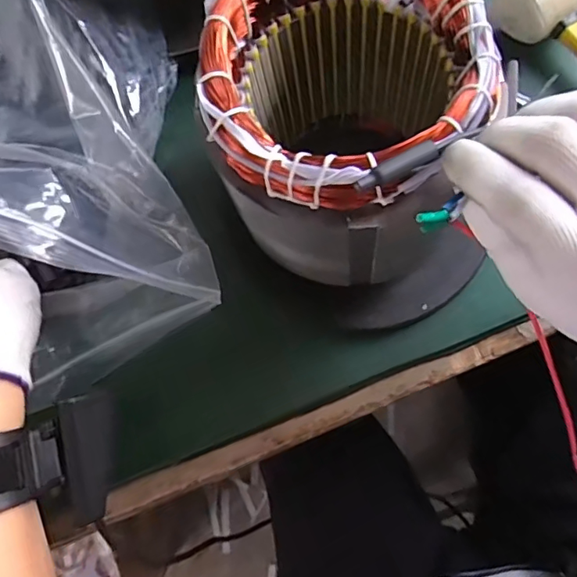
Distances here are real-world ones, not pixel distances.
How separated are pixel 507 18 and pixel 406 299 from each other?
0.243 meters

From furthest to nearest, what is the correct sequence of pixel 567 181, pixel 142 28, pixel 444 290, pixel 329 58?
1. pixel 142 28
2. pixel 444 290
3. pixel 329 58
4. pixel 567 181

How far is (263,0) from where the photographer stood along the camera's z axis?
25.2cm

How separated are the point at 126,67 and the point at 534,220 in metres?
0.312

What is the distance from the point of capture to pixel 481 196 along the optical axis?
7.45 inches

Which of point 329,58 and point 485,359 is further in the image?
point 485,359

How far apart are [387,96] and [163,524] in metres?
0.884

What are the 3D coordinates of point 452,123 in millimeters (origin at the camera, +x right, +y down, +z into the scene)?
(68, -68, 207)

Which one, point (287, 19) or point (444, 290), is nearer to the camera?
point (287, 19)

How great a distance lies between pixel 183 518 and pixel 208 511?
0.072 metres

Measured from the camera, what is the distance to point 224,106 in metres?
0.226

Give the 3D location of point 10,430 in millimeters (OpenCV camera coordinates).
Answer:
(-139, 70, 288)

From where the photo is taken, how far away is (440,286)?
356mm

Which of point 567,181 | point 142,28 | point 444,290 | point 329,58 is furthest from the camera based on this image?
point 142,28

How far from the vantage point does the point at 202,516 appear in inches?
43.05

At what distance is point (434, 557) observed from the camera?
529mm

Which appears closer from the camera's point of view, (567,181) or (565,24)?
(567,181)

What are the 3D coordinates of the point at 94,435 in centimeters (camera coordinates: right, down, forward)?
(-10.9, 8.2, 32.2)

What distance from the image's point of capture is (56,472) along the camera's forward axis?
0.998ft

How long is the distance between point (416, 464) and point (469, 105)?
104.0 cm

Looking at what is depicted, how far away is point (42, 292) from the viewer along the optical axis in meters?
0.352

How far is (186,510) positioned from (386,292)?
848 mm

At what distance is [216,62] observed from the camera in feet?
0.753
